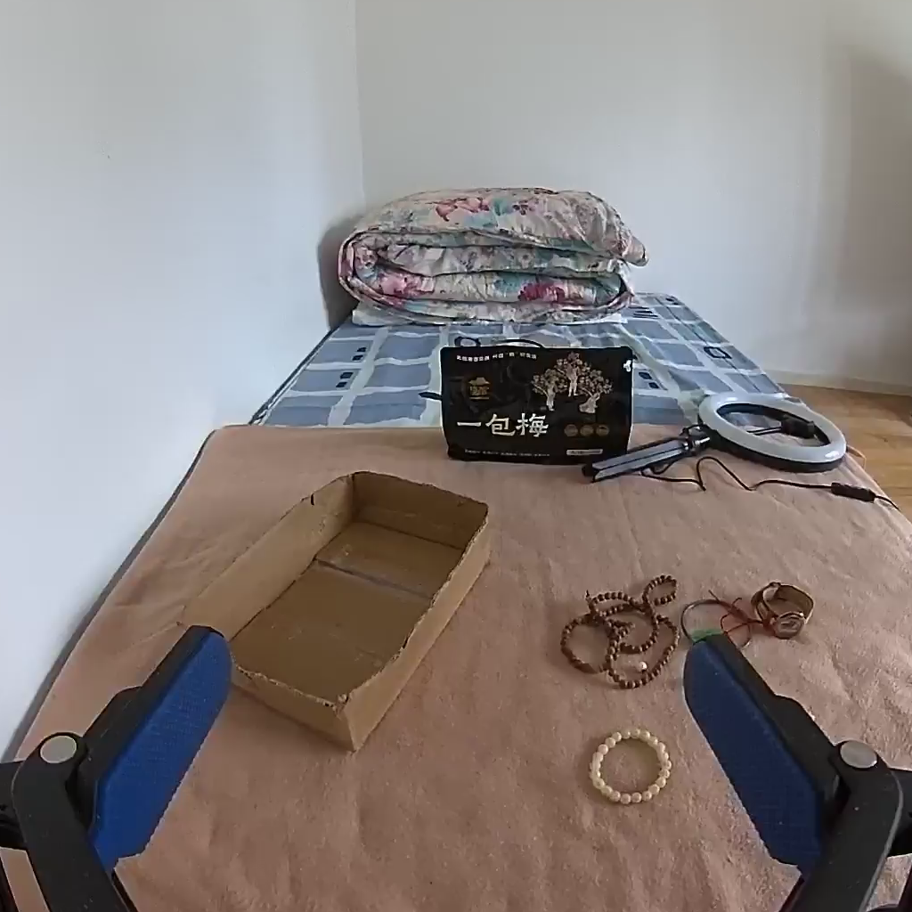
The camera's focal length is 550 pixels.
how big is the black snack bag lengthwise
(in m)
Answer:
Around 0.236 m.
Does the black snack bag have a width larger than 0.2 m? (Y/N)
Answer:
N.
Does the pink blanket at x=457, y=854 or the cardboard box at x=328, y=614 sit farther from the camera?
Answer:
The cardboard box.
